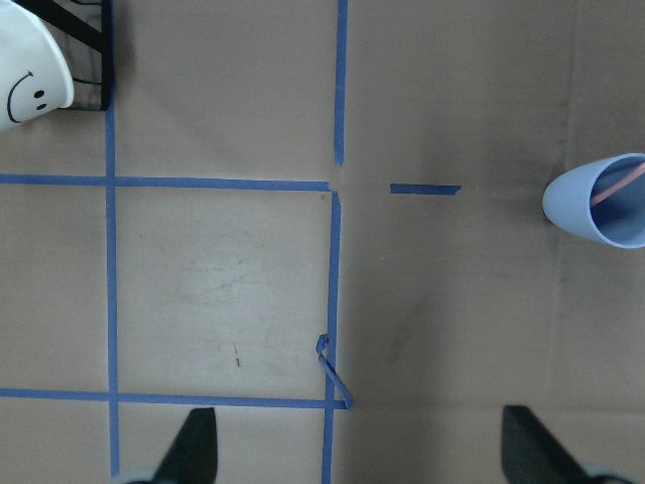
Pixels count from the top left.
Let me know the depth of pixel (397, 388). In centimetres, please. 51.2 centimetres
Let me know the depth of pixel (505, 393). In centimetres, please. 51.0 centimetres
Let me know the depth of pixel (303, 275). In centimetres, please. 50.1 centimetres
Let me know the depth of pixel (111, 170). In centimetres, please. 49.3 centimetres
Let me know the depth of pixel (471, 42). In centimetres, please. 47.2 centimetres
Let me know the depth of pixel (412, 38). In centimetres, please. 47.3 centimetres
